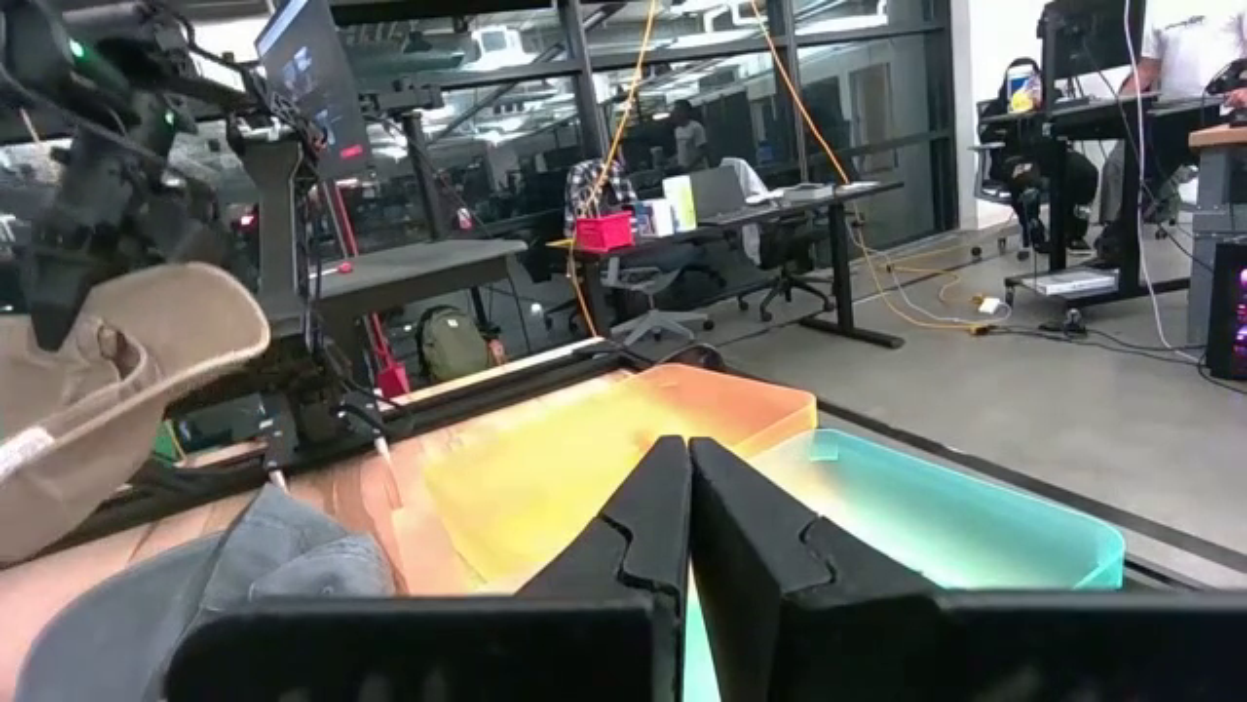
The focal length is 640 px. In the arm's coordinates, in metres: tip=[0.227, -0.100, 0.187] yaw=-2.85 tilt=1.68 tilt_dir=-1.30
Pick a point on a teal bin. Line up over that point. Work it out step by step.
Teal bin: pixel (967, 529)
Going straight down, the gripper lands: below the image
Offset right in the image: about 0.142 m
Offset up in the image: about 0.211 m
Image right, in the arm's axes = (cos(yaw), sin(yaw)) = (cos(-2.85), sin(-2.85)) = (-0.958, -0.287)
Image up, in the arm's axes = (-sin(yaw), cos(yaw)) = (0.287, -0.958)
Move = offset right * image right + offset up * image up = 0.142 * (-0.958, -0.287) + 0.211 * (0.287, -0.958) = (-0.075, -0.243) m
New position = tip + move = (0.227, -0.100) + (-0.075, -0.243) = (0.152, -0.343) m
Distance to move = sqrt((-0.075)^2 + (-0.243)^2) = 0.254 m
Already lined up (within 0.02 m)? 0.254 >= 0.02, so no
